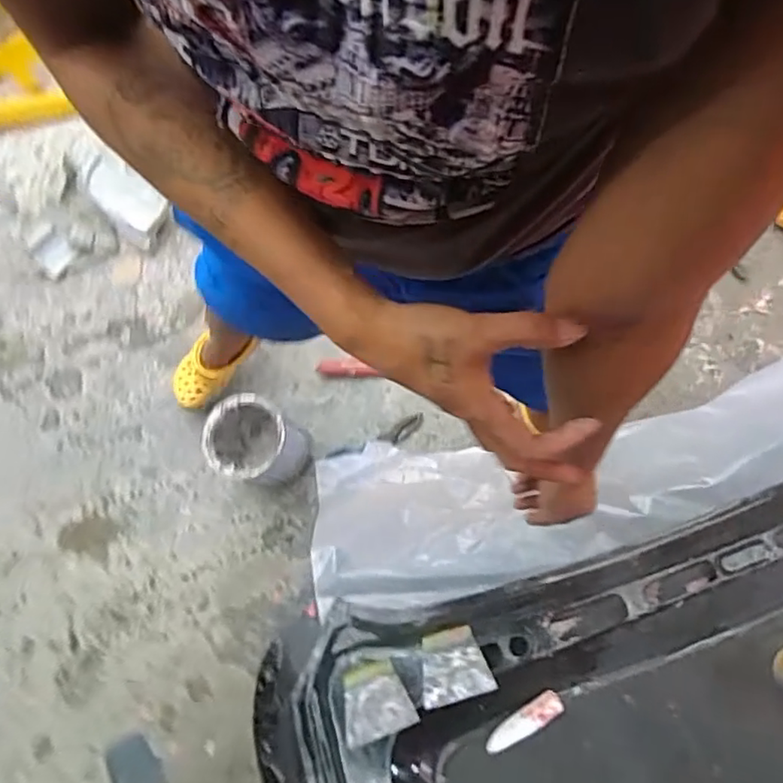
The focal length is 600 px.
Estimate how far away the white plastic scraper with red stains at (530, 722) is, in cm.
95.1
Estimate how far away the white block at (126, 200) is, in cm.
154.8
